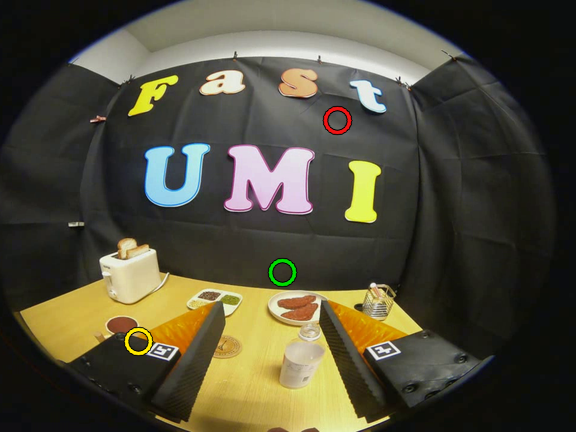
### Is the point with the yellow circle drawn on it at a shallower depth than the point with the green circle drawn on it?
Yes.

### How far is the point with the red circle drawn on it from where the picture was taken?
0.804 meters.

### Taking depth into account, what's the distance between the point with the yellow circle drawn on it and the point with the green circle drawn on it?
0.758 meters.

